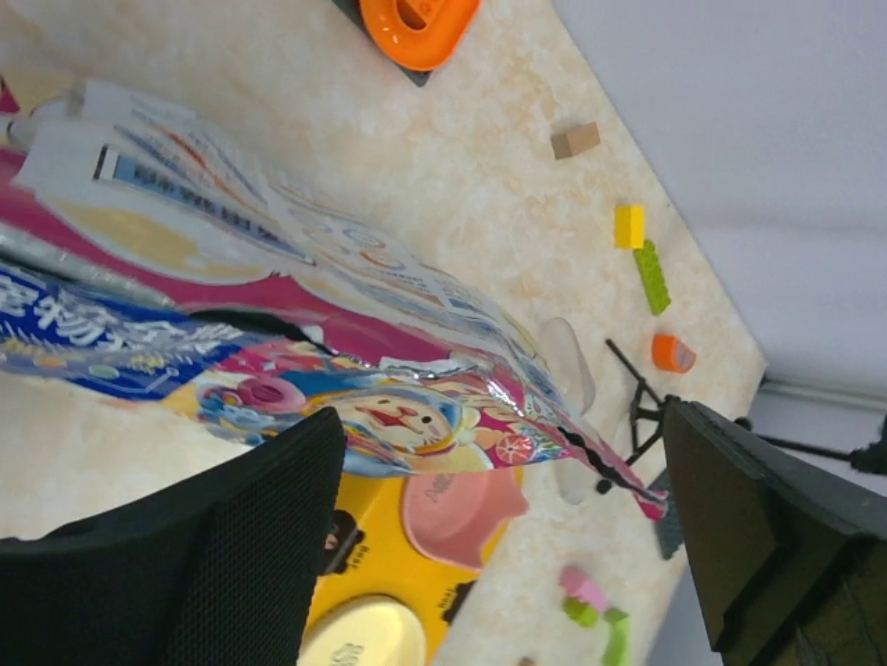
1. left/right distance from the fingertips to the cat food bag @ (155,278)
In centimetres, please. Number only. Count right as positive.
-8.4
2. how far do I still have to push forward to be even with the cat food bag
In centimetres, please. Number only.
2.0
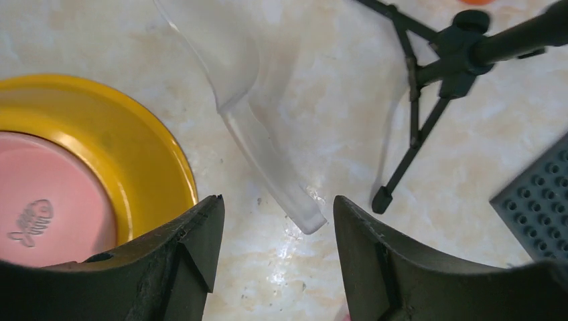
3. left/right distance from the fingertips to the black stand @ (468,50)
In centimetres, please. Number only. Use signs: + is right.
11.0
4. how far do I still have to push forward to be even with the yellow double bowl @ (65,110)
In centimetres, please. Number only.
6.8
